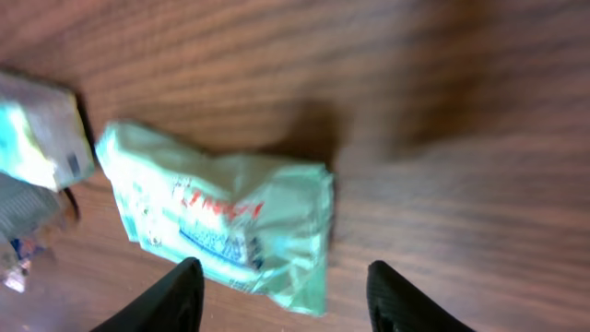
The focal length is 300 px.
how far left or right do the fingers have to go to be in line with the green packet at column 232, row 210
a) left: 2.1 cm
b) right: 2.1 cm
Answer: a
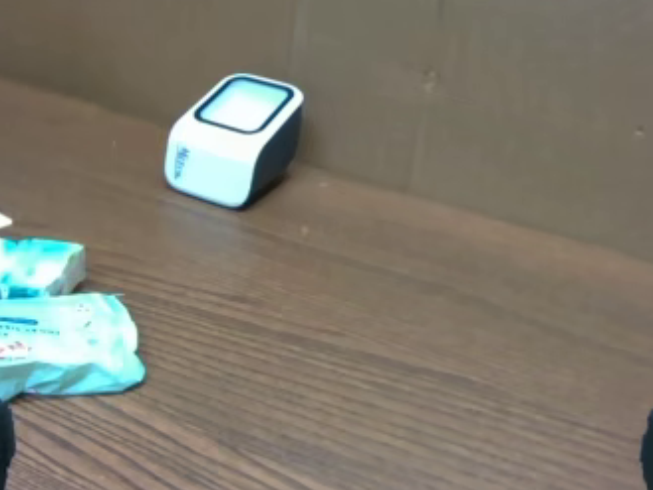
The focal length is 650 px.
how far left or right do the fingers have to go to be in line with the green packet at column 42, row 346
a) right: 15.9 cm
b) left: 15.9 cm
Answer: b
